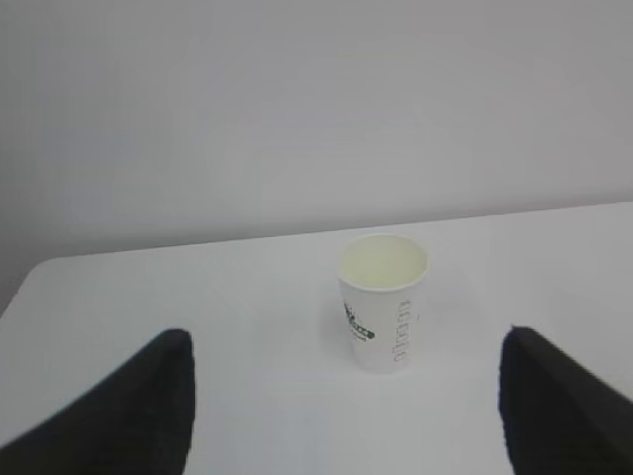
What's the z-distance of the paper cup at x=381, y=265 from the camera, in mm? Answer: From the viewpoint of this photo, the paper cup at x=381, y=265 is 558 millimetres away.
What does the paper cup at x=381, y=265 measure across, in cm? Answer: In reality, the paper cup at x=381, y=265 is 6.8 centimetres wide.
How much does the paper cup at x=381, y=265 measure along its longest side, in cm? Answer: From one end to the other, the paper cup at x=381, y=265 is roughly 13.0 centimetres.
